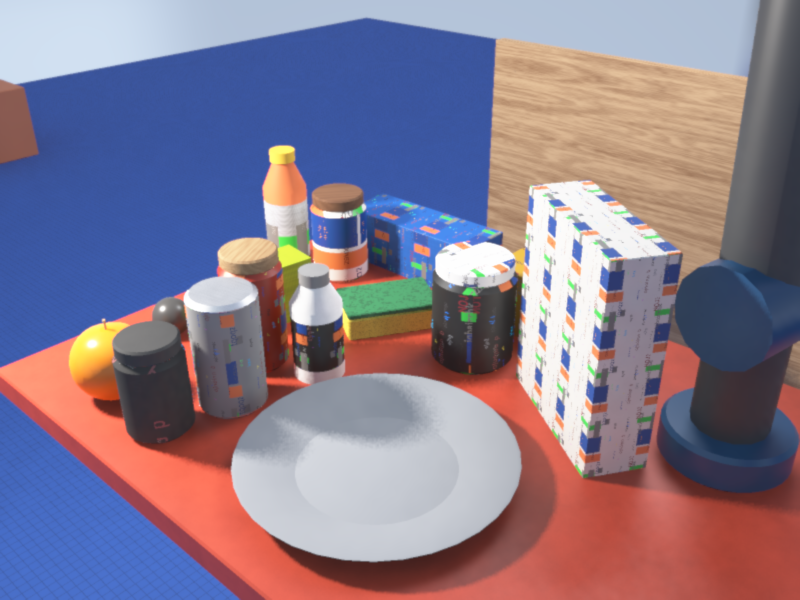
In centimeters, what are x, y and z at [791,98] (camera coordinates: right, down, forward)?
(26.5, -13.7, 56.0)

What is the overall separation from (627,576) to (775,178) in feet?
1.008

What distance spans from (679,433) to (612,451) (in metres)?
0.060

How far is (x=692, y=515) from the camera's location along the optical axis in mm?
665

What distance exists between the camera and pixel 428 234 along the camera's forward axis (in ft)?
3.243

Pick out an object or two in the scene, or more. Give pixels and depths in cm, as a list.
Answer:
- box (594,323): 64.6 cm
- bottle (317,326): 79.9 cm

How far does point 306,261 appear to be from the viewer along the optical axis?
3.033ft

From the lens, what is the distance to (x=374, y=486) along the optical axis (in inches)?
27.23

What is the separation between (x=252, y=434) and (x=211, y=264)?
83.53 inches

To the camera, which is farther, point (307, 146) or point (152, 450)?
point (307, 146)

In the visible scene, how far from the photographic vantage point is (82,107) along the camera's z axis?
4502 mm

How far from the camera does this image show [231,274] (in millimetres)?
795

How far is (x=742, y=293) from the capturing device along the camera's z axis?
615 mm

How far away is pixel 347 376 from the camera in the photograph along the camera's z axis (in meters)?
0.810

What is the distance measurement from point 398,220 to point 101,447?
17.79 inches

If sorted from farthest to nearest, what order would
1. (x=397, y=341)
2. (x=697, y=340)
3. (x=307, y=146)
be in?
(x=307, y=146) > (x=397, y=341) > (x=697, y=340)

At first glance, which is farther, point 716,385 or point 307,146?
point 307,146

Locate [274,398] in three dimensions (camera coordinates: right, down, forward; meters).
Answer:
(-0.123, 0.097, 0.811)
